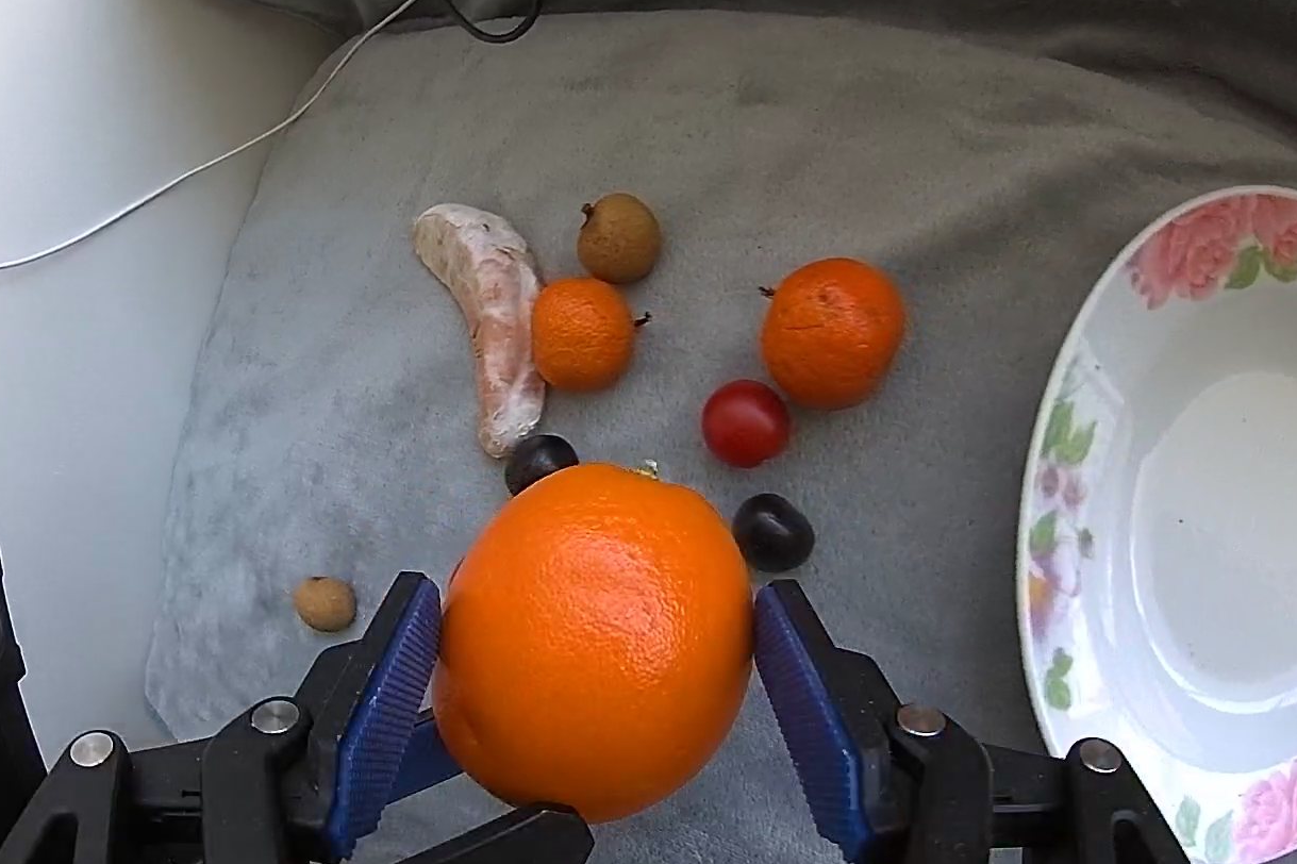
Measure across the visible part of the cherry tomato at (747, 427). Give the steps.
Physical size ≈ 2.4 cm
Edge pixels: (725, 384), (764, 459)
Size in the image = √((764 - 725)² + (459 - 384)²) = 85 px
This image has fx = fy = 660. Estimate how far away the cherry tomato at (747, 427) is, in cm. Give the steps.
Distance = focal length × physical size / size in the image = 660 × 2.4 / 85 = 18.6 cm
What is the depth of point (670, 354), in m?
0.209
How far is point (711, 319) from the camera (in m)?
0.203
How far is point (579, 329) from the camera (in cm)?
19.6
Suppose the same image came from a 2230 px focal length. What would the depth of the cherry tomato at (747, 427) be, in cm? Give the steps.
Distance = focal length × physical size / size in the image = 2230 × 2.4 / 85 = 63.0 cm
